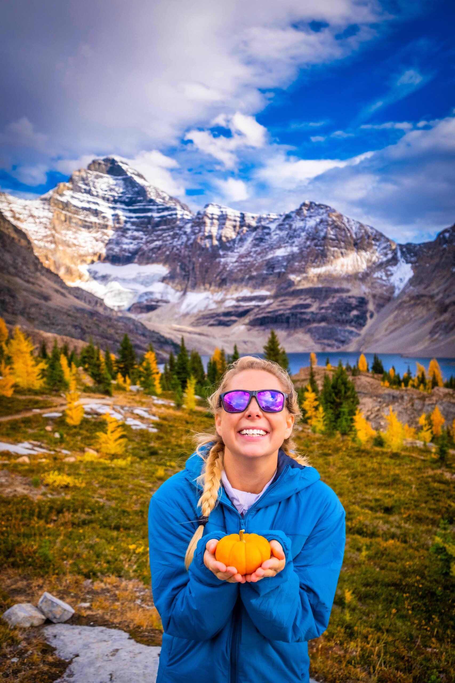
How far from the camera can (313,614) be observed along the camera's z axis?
2.53 m

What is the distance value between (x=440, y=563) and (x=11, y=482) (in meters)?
12.3

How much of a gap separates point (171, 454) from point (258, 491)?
18176 mm

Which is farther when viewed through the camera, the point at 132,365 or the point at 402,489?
the point at 132,365

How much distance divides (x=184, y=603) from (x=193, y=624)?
138mm

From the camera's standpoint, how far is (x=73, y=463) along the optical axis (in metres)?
15.3

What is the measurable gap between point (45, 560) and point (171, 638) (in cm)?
600

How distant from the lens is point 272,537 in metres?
2.12

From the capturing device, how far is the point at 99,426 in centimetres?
2311

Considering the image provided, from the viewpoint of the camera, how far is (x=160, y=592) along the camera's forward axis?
2543 millimetres

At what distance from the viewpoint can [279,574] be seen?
206 centimetres

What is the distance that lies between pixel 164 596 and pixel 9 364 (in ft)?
134

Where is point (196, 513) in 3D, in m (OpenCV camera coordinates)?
(-0.23, 1.27, 2.68)

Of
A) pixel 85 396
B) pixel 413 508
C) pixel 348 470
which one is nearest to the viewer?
pixel 413 508

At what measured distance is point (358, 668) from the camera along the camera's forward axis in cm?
498

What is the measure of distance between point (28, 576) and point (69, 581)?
759 millimetres

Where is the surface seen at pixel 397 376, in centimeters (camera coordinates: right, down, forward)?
(3616, 735, 7725)

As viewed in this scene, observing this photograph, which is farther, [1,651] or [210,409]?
[1,651]

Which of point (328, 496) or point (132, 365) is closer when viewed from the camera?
point (328, 496)

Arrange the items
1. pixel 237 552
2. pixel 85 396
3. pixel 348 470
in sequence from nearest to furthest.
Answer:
1. pixel 237 552
2. pixel 348 470
3. pixel 85 396

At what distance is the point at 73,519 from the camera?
31.6 feet

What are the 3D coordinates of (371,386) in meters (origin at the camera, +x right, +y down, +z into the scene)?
(26.88, 8.37, 67.62)

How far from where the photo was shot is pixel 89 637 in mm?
5113
